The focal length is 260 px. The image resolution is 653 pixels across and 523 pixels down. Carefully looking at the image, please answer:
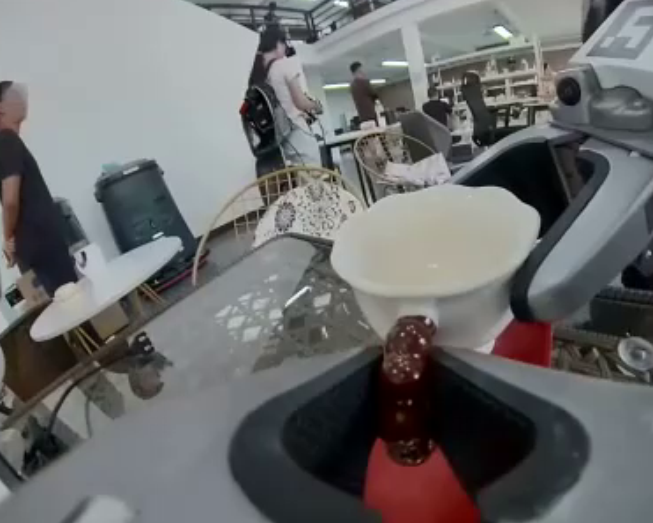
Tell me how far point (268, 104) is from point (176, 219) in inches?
53.37

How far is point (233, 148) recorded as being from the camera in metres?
3.127

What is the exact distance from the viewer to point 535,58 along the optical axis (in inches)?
84.44

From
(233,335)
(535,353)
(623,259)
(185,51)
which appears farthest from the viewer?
(185,51)

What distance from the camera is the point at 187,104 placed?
2637 millimetres

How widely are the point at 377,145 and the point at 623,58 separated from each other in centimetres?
195.3

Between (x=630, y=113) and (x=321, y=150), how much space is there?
1776mm

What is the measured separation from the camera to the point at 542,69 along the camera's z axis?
220.0 centimetres

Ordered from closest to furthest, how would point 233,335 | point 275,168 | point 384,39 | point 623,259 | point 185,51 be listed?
point 623,259
point 233,335
point 275,168
point 185,51
point 384,39

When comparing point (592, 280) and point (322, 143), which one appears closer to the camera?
point (592, 280)

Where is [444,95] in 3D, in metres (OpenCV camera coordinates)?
(1.880, -2.786, 3.588)

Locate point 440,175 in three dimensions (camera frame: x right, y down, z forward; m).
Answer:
(0.592, -0.451, 1.251)

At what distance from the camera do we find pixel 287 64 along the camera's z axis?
137.7 centimetres

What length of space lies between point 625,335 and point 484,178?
17.9 cm

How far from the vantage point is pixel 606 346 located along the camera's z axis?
132mm

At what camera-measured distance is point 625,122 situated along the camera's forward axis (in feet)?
0.198

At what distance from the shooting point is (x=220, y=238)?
3.036 meters

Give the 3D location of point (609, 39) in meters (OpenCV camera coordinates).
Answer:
(0.150, -0.121, 0.059)

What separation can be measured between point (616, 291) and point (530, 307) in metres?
0.195

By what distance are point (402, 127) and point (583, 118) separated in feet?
5.810

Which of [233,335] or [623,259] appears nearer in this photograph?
[623,259]

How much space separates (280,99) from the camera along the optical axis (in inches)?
56.32

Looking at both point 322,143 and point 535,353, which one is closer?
point 535,353
